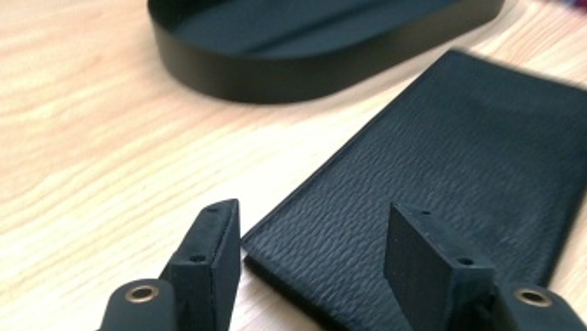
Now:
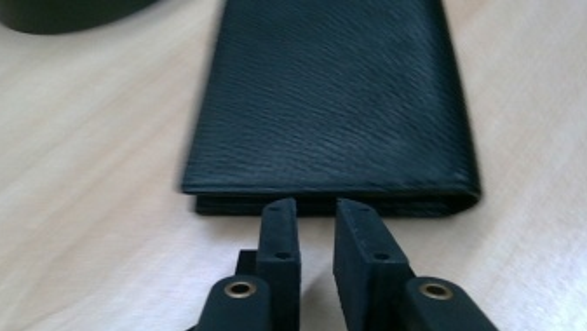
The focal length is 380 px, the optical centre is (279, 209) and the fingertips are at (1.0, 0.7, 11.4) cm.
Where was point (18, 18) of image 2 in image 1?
[196, 79]
